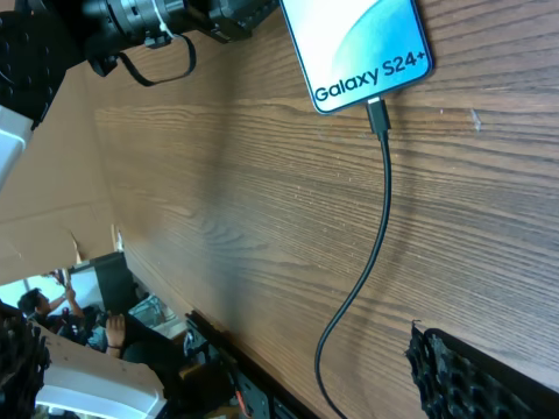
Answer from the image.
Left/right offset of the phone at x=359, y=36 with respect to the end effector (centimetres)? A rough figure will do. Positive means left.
-8

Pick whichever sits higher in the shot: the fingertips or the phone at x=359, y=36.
the phone at x=359, y=36

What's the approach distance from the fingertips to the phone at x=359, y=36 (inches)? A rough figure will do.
8

